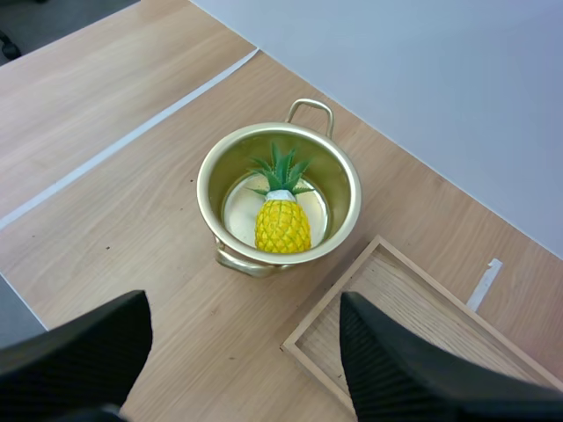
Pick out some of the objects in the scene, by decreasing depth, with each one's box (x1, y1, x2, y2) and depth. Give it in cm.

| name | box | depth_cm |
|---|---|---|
| gold metal pot | [197, 98, 362, 277] | 39.9 |
| wooden tray | [282, 236, 563, 412] | 37.9 |
| yellow toy pineapple | [252, 143, 312, 253] | 34.3 |

